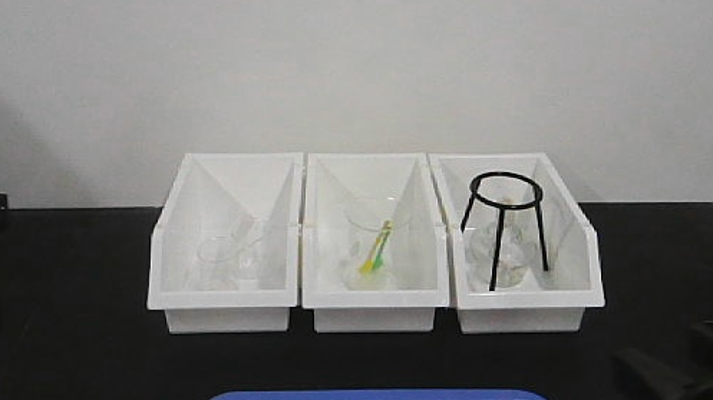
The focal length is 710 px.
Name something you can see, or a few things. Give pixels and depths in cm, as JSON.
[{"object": "black wire tripod stand", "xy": [491, 174], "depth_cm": 91.4}, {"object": "beaker in middle bin", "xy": [370, 231], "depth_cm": 93.7}, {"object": "glass flask in right bin", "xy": [517, 264], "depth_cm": 85.3}, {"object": "glassware in left bin", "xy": [223, 261], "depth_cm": 85.7}]
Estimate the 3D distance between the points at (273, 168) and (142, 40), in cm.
23.6
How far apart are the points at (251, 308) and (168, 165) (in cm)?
32.1
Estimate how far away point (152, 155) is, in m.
0.981
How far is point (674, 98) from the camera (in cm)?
96.6
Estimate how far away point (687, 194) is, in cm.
102.5
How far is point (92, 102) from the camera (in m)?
0.947
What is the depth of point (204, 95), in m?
0.942
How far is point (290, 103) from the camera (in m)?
0.951
